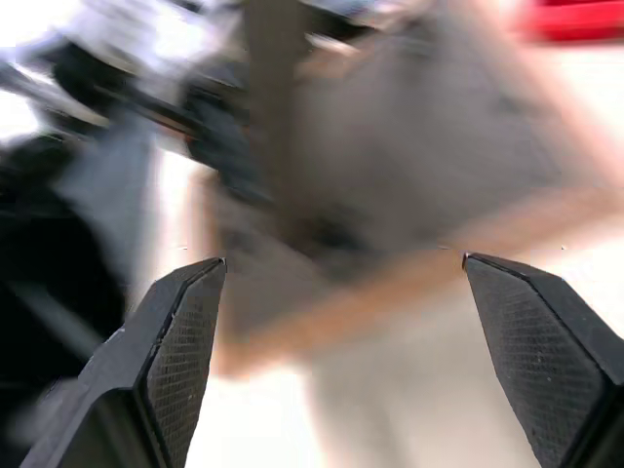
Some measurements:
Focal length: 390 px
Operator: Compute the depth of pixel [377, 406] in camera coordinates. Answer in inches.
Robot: 8
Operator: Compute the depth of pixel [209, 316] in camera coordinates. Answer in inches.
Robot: 3
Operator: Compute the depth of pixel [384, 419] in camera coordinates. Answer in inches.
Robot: 8
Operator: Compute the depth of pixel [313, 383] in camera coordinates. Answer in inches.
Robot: 9
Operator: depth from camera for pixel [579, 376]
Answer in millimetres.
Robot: 60
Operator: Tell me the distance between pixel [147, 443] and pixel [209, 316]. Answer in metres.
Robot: 0.03
